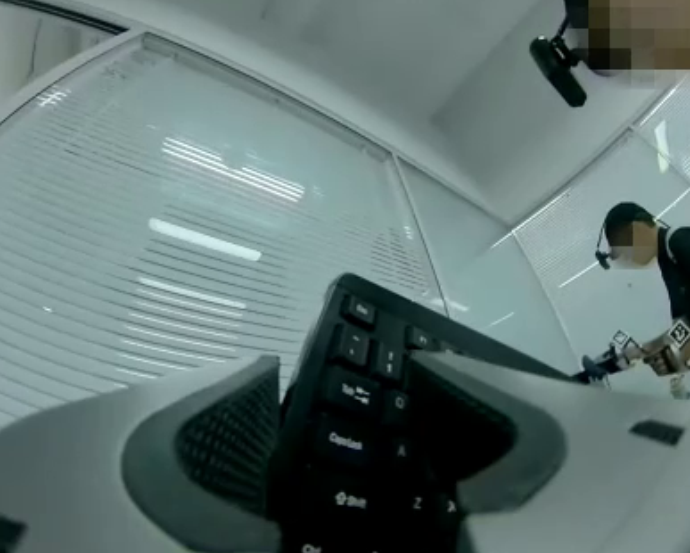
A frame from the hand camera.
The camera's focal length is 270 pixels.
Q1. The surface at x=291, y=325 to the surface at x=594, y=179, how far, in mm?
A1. 2147 millimetres

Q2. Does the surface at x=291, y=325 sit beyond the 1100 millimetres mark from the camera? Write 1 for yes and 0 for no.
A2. 0

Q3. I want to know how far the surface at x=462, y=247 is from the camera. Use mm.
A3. 1138 millimetres

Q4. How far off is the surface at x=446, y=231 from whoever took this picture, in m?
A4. 1.128 metres

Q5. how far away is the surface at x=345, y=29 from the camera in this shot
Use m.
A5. 1.515 metres

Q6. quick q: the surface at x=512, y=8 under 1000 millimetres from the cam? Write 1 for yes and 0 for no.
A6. 0

